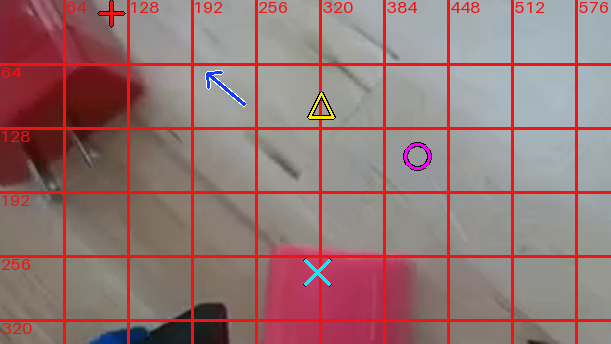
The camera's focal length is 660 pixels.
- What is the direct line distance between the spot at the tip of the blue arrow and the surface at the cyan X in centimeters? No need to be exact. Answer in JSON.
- {"value_cm": 7}
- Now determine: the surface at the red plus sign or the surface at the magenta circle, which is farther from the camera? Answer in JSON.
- {"value": "surface at the red plus sign"}
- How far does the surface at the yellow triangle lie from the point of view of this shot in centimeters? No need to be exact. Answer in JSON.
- {"value_cm": 16}
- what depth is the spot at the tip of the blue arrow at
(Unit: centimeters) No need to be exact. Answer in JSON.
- {"value_cm": 17}
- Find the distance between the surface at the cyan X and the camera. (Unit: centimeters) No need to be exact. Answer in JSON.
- {"value_cm": 13}
